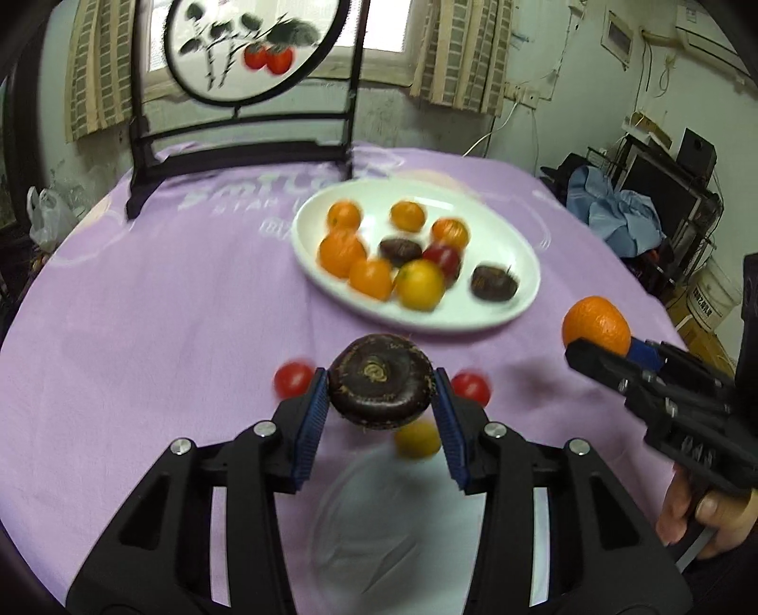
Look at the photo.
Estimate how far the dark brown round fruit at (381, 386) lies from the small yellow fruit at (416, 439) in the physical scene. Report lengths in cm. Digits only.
7.0
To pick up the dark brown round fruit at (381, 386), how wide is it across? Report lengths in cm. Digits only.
3.9
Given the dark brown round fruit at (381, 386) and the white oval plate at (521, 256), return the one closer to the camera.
dark brown round fruit
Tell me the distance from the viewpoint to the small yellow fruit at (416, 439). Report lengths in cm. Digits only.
15.2
